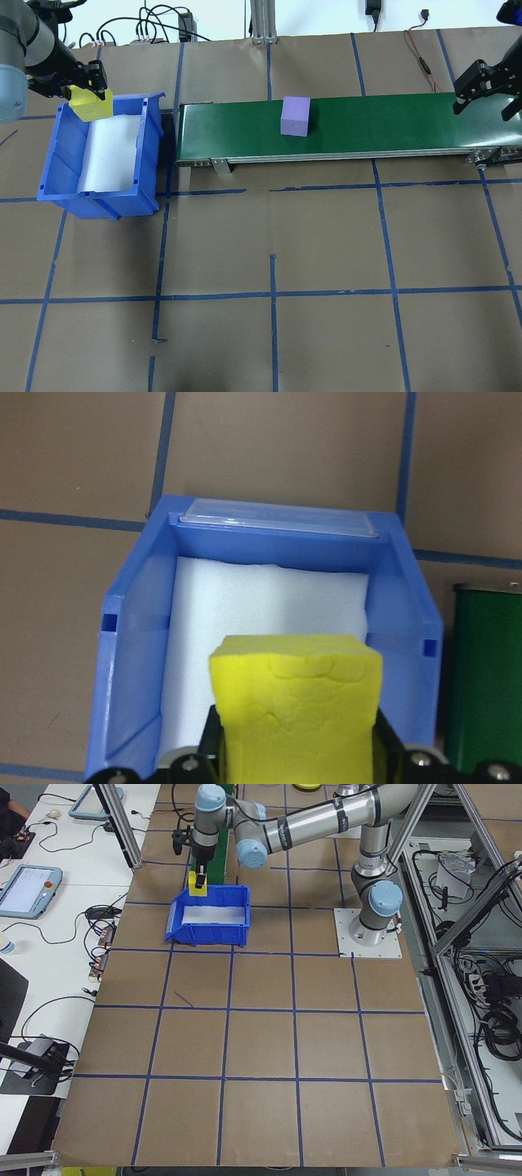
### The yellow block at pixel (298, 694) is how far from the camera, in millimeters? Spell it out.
One hundred thirty-four millimetres

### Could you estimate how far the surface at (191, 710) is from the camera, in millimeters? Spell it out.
Three hundred twenty-two millimetres

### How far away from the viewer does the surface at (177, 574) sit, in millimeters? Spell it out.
Three hundred twenty-eight millimetres

